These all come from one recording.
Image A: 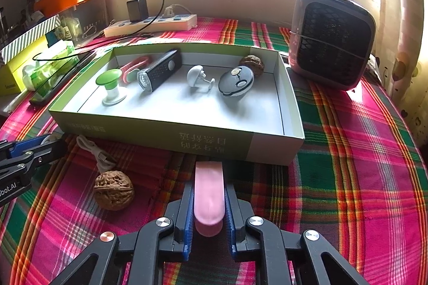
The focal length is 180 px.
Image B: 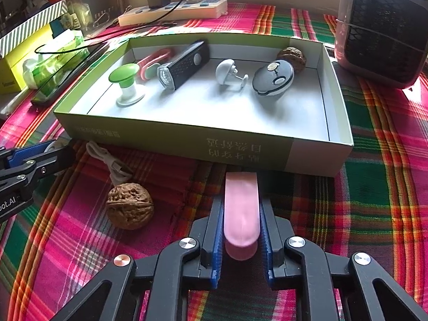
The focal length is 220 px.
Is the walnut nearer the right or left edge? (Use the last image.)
left

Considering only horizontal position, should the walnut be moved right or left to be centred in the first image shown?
right

